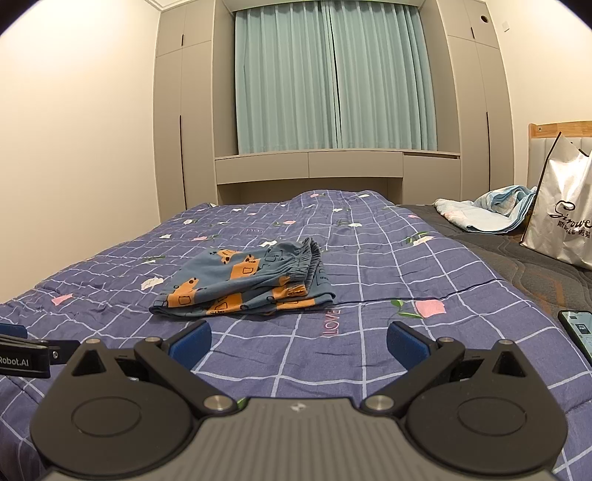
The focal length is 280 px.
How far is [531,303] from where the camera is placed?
23.1cm

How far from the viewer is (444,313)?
28.0 cm

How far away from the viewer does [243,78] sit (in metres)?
2.086

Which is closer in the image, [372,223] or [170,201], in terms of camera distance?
[372,223]

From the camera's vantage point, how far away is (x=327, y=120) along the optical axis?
6.998 ft

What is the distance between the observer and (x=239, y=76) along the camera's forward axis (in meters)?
2.074

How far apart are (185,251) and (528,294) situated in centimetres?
72.9

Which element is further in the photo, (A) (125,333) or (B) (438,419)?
(A) (125,333)

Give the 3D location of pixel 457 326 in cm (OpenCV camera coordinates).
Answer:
(16.2, 6.9, 24.1)

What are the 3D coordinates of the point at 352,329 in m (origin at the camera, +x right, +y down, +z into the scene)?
(0.053, 0.070, 0.265)

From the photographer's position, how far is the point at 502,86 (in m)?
1.418

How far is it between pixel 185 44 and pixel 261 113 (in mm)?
962

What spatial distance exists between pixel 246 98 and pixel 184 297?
2.386 meters

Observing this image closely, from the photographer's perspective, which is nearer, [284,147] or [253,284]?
[253,284]

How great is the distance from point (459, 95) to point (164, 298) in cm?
222.9

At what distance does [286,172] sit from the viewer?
187.4 centimetres

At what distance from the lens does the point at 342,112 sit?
209.5 centimetres

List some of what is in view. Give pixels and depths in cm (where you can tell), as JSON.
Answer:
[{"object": "phone", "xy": [579, 333]}, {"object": "pants", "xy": [244, 285], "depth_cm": 32.4}]
